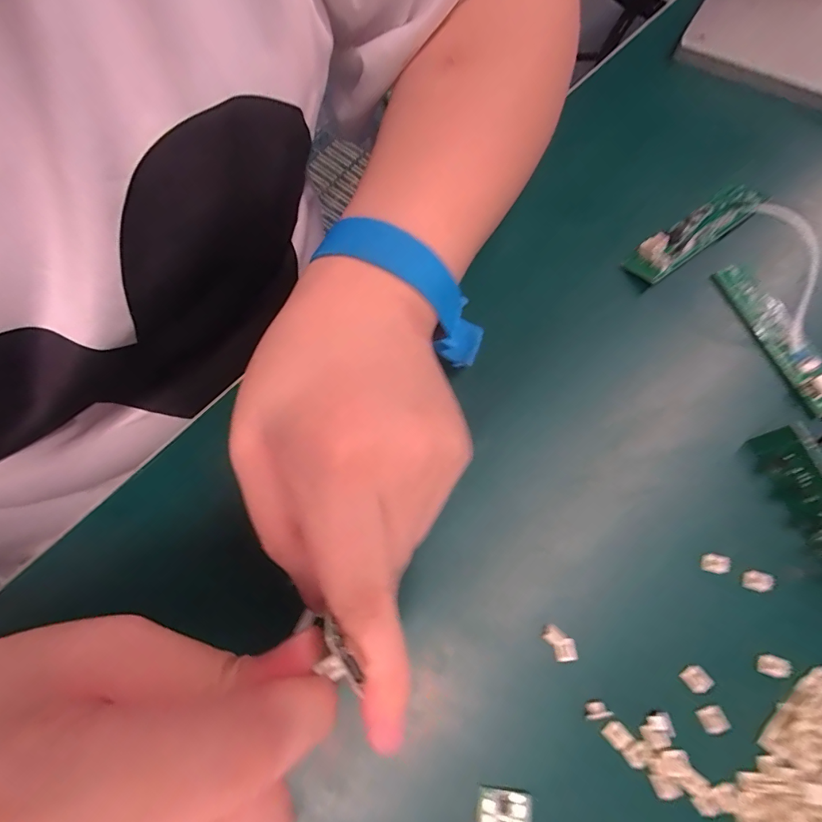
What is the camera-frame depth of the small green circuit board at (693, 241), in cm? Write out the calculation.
Edges: (631, 275), (752, 190)
Physical span across the view ≈ 7.7 cm
Apparent span = √((752 − 631)² + (275 − 190)²) = 148 px
Focal length ≈ 430 px
Depth = focal length × physical span / apparent span = 430 × 7.7 / 148 = 22.4 cm
